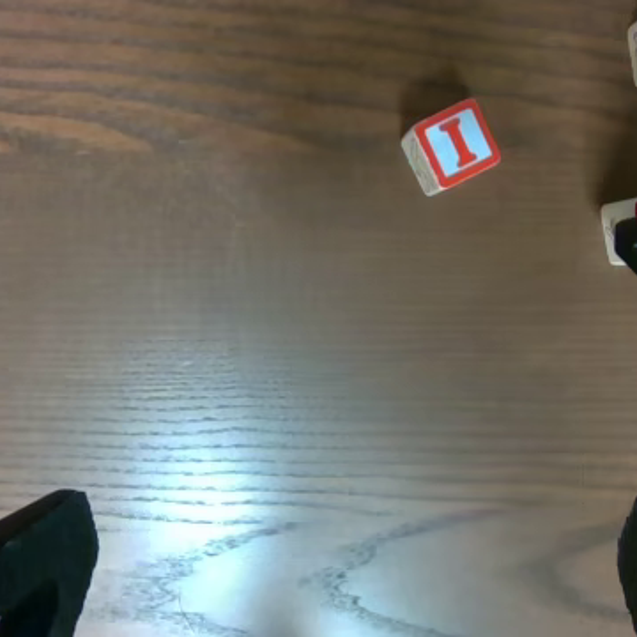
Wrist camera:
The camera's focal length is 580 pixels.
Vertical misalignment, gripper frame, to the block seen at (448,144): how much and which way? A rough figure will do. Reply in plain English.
32mm up in the wrist view.
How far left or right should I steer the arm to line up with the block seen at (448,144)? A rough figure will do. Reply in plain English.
Something like 41mm to the right.
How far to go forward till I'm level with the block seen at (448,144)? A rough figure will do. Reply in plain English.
Roughly 180mm ahead of the tips.
